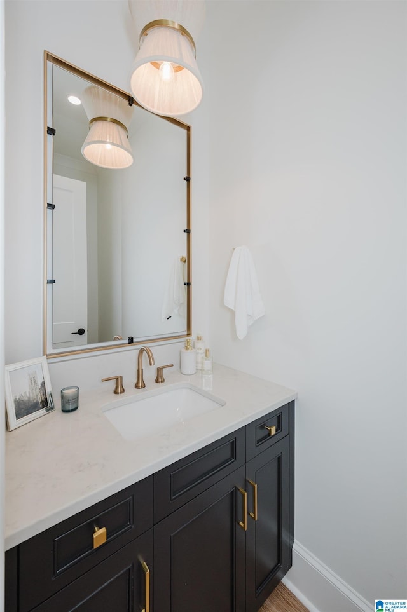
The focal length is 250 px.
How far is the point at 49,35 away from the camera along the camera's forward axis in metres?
1.02

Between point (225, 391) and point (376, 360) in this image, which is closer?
point (376, 360)

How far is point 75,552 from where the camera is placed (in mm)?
576

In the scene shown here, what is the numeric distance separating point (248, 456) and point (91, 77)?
1750mm

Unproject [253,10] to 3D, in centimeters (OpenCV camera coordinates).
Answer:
(26, -154, 131)

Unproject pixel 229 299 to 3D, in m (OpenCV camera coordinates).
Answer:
(0.14, -0.03, 1.36)

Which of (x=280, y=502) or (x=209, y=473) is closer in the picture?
(x=209, y=473)

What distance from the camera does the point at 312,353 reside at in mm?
1108

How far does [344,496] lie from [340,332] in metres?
0.67

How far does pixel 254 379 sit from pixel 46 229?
1180 millimetres

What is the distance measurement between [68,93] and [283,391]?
1.61m

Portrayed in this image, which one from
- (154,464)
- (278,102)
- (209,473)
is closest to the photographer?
(154,464)

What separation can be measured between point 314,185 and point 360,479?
1195 mm

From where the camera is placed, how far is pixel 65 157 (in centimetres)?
107

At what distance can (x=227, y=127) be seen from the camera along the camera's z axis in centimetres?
148

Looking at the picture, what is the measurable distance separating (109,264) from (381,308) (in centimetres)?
115

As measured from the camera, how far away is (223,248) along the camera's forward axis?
1529 mm

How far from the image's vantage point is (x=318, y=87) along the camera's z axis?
1.05 m

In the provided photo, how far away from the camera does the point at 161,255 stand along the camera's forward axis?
4.68 ft

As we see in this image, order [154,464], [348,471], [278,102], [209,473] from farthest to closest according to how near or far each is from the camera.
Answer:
1. [278,102]
2. [348,471]
3. [209,473]
4. [154,464]

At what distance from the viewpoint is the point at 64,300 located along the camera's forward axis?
109 centimetres

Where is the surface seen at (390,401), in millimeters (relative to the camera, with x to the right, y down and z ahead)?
(664, 340, 892)

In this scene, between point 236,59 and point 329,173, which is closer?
point 329,173
